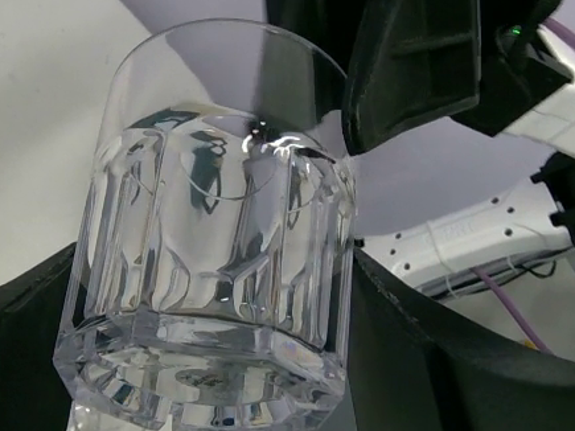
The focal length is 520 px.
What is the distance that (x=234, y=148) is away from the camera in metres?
0.114

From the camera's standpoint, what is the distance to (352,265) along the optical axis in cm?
13.0

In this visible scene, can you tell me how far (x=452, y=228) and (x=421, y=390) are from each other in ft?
1.573

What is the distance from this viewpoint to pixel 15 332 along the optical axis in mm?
92

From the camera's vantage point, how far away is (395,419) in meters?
0.099

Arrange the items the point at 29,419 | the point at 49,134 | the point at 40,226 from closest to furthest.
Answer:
the point at 29,419 < the point at 40,226 < the point at 49,134

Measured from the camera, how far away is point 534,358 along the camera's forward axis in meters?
0.078

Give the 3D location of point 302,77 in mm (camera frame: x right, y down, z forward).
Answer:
(4, -37, 139)

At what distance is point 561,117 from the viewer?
36.0cm

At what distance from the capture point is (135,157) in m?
0.114

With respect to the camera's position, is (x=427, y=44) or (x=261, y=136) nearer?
(x=261, y=136)

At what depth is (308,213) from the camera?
118mm

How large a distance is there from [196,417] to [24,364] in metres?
0.042

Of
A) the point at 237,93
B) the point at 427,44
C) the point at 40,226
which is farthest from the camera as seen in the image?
the point at 40,226

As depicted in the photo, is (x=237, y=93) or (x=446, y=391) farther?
(x=237, y=93)

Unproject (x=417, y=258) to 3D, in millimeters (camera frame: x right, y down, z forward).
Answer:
(132, 44, 550)

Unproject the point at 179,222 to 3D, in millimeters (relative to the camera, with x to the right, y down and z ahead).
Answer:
(-23, 1, 107)

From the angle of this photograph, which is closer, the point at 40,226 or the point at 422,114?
the point at 422,114

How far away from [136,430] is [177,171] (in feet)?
1.374

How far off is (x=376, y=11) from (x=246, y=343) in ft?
0.336

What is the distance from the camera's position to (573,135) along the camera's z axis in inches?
15.02

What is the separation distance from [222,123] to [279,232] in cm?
2.8

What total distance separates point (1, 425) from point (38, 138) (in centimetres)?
49.3
